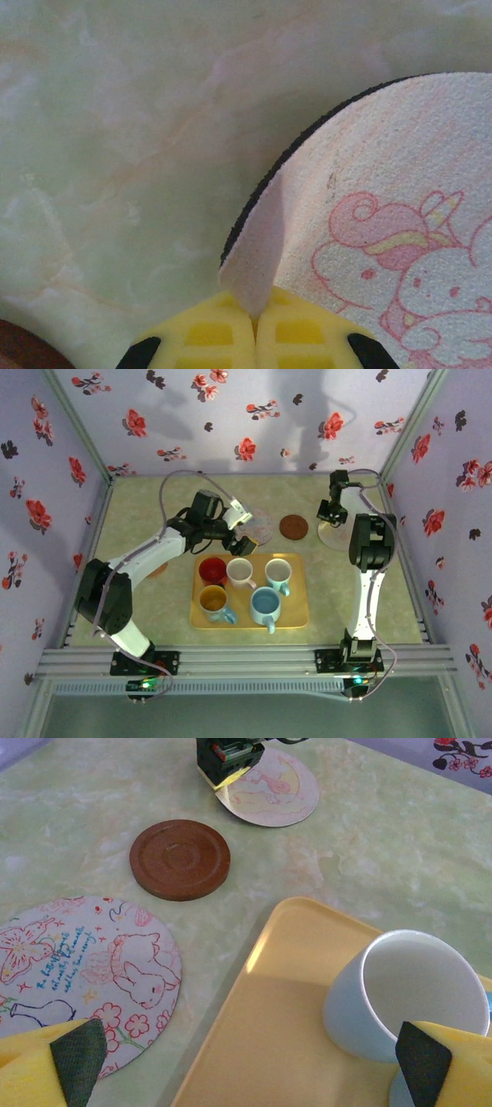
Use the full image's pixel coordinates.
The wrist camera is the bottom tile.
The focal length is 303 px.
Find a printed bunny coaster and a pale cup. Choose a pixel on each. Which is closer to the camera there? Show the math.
Printed bunny coaster: at (85, 961), depth: about 27.4 cm
Pale cup: at (407, 995), depth: about 23.8 cm
Comparison: 23.8 < 27.4
Closer to the camera: pale cup
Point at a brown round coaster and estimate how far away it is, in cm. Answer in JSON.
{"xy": [178, 858], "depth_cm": 33.6}
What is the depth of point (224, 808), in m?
0.393
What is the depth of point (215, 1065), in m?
0.243
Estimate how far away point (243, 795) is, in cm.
40.8
